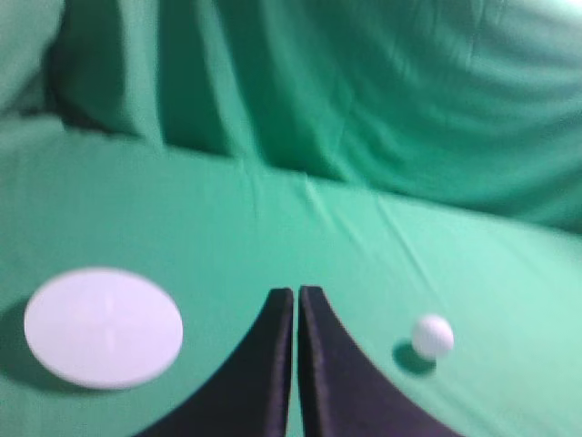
The planar move that aligns the end effector with the round white plate at (104, 328) is 0.147 metres to the left and 0.141 metres down.
The gap between the jaw tips and the ball at (433, 339) is about 0.340 metres.
Measured along the approach axis, the fingertips are short of the round white plate at (104, 328) by 0.187 metres.
